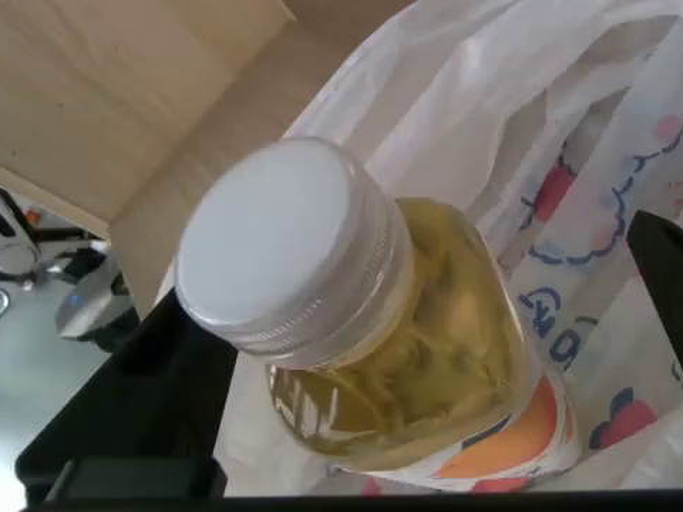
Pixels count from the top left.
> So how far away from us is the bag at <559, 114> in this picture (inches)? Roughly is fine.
Approximately 11 in.
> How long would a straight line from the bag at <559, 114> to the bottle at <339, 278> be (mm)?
Roughly 242 mm.
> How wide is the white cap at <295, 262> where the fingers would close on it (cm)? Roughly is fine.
That'd be about 3 cm.
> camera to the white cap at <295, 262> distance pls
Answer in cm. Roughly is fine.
7 cm or so.
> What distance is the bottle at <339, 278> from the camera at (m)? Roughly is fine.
Looks like 0.07 m.
